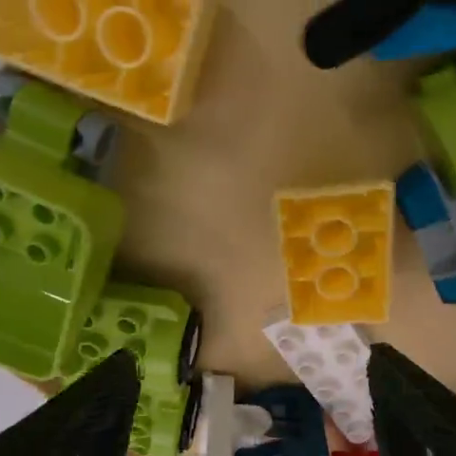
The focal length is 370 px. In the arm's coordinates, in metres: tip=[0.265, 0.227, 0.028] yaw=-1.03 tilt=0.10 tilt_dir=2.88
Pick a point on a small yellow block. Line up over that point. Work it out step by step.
Small yellow block: pixel (334, 255)
Going straight down, the gripper lands at: (263, 248)
Gap right in the picture ~ 0.024 m
Gap up in the picture ~ 0.013 m
Picture right, in the arm's axes = (cos(yaw), sin(yaw)) = (cos(-1.03), sin(-1.03)) = (0.515, -0.857)
Picture up, in the arm's axes = (-sin(yaw), cos(yaw)) = (0.857, 0.515)
Move = gap right * picture right + gap up * picture up = 0.024 * (0.515, -0.857) + 0.013 * (0.857, 0.515) = (0.024, -0.014) m
New position = tip + move = (0.265, 0.227) + (0.024, -0.014) = (0.289, 0.213) m
Length of the move = sqrt(0.024**2 + (-0.014)**2) = 0.028 m
Lined up before the move (within 0.02 m)? 0.028 >= 0.02, so no
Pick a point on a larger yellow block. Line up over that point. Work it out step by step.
Larger yellow block: pixel (173, 80)
Going straight down, the gripper lands at: (263, 248)
Gap right in the picture ~ -0.024 m
Gap up in the picture ~ 0.063 m
Picture right, in the arm's axes = (cos(yaw), sin(yaw)) = (cos(-1.03), sin(-1.03)) = (0.515, -0.857)
Picture up, in the arm's axes = (-sin(yaw), cos(yaw)) = (0.857, 0.515)
Move = gap right * picture right + gap up * picture up = -0.024 * (0.515, -0.857) + 0.063 * (0.857, 0.515) = (0.042, 0.053) m
New position = tip + move = (0.265, 0.227) + (0.042, 0.053) = (0.307, 0.280) m
Length of the move = sqrt(0.042**2 + 0.053**2) = 0.068 m
Lined up before the move (within 0.02 m)? 0.068 >= 0.02, so no
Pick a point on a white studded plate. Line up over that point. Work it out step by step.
White studded plate: pixel (325, 371)
Going straight down, the gripper lands at: (263, 248)
Gap right in the picture ~ 0.028 m
Gap up in the picture ~ -0.053 m
Picture right, in the arm's axes = (cos(yaw), sin(yaw)) = (cos(-1.03), sin(-1.03)) = (0.515, -0.857)
Picture up, in the arm's axes = (-sin(yaw), cos(yaw)) = (0.857, 0.515)
Move = gap right * picture right + gap up * picture up = 0.028 * (0.515, -0.857) + (-0.053) * (0.857, 0.515) = (-0.031, -0.051) m
New position = tip + move = (0.265, 0.227) + (-0.031, -0.051) = (0.234, 0.176) m
Length of the move = sqrt((-0.031)**2 + (-0.051)**2) = 0.060 m
Lined up before the move (within 0.02 m)? 0.060 >= 0.02, so no
